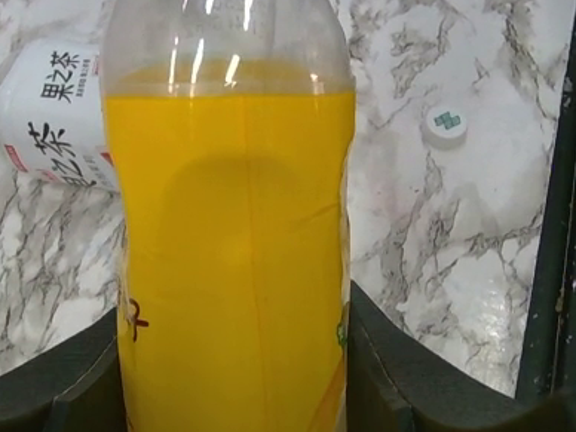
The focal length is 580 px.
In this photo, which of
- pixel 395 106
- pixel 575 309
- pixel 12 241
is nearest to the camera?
pixel 575 309

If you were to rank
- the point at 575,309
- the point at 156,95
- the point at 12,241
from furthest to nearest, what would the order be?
the point at 12,241
the point at 575,309
the point at 156,95

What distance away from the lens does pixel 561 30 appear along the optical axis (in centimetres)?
46.0

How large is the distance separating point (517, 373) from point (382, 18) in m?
0.290

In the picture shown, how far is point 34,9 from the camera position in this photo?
486 mm

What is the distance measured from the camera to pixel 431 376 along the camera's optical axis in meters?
0.085

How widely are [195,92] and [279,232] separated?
0.023 metres

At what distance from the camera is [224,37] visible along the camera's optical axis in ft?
0.265

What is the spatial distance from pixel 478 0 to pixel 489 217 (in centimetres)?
20.2

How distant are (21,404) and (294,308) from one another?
0.039 meters

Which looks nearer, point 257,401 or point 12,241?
point 257,401

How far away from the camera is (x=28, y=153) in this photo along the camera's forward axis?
35.8 centimetres

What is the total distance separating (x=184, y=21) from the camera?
0.081m

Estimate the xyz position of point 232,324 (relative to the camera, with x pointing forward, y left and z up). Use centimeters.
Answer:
(8.5, 0.8, -1.6)

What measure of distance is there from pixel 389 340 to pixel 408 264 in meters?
0.277

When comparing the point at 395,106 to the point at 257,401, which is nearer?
the point at 257,401

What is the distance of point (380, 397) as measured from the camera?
7.8cm

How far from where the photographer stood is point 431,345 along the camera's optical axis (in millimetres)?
345

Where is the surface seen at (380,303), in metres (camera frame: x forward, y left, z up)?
(0.357, -0.057, -0.054)

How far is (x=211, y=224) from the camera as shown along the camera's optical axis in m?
0.082

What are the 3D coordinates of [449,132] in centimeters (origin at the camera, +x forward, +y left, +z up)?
(40.3, -11.1, 5.7)

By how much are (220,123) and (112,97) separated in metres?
0.017
